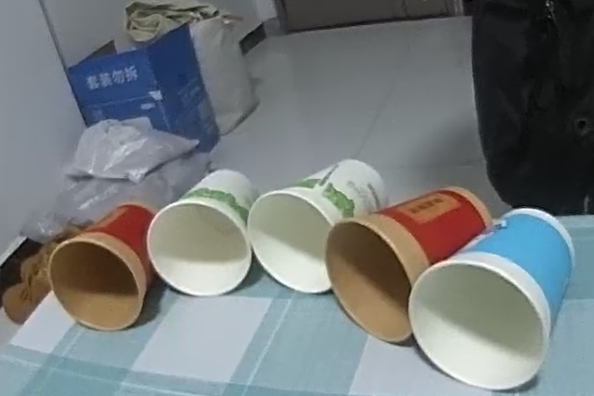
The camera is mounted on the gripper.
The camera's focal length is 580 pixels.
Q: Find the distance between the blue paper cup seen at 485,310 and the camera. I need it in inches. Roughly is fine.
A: Its depth is about 11 in.
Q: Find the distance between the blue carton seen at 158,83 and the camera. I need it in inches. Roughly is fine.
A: Its depth is about 56 in.
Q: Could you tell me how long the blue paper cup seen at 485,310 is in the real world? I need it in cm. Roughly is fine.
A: I'd put the blue paper cup seen at 485,310 at 9 cm.
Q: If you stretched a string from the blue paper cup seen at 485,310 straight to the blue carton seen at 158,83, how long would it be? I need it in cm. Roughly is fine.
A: About 133 cm, straight-line.
